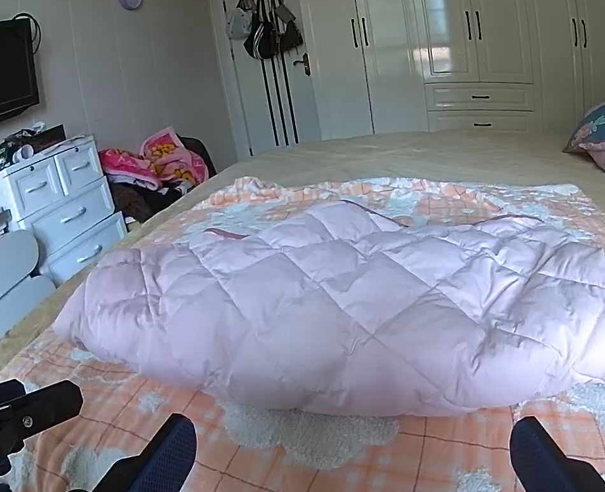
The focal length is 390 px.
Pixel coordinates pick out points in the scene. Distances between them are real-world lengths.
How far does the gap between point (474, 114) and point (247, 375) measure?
2.773m

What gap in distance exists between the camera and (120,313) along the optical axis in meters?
0.355

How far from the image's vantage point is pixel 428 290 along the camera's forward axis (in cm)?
31.5

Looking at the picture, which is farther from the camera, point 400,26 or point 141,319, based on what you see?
point 400,26

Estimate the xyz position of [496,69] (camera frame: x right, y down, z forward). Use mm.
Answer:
(1299, -1318, 2330)

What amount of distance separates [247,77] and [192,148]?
1.320 meters

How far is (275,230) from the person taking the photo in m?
0.454

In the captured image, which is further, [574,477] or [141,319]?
[141,319]

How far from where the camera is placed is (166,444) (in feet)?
0.295

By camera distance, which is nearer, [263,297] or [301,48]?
[263,297]

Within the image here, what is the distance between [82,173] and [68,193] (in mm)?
130

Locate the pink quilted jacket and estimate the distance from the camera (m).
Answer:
[349, 313], 0.300 m

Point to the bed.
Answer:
(483,155)

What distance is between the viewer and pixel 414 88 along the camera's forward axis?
2.585 metres

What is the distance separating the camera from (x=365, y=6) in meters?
2.422

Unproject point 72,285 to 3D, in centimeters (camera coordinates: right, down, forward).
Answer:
(-53.5, 6.7, 78.9)

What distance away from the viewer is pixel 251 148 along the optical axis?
3.763 metres

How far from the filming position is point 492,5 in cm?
213.5

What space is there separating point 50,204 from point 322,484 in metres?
1.659
